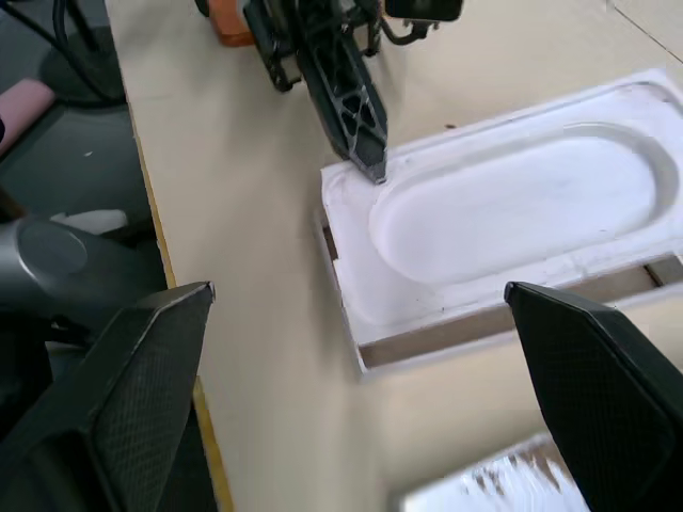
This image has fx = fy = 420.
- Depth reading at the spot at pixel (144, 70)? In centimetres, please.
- Approximately 33.2 centimetres.
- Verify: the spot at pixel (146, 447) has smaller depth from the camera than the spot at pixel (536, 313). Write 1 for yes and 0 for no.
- 1
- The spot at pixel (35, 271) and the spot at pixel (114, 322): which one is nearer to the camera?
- The spot at pixel (114, 322) is nearer.
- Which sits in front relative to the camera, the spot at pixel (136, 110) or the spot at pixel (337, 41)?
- The spot at pixel (337, 41) is nearer.
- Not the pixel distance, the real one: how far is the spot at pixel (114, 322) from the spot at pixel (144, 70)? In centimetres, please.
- I get 32.7 centimetres.
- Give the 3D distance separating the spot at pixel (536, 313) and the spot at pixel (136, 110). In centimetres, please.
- Looks like 31.4 centimetres.
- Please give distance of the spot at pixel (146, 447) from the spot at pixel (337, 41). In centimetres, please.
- About 19.0 centimetres apart.
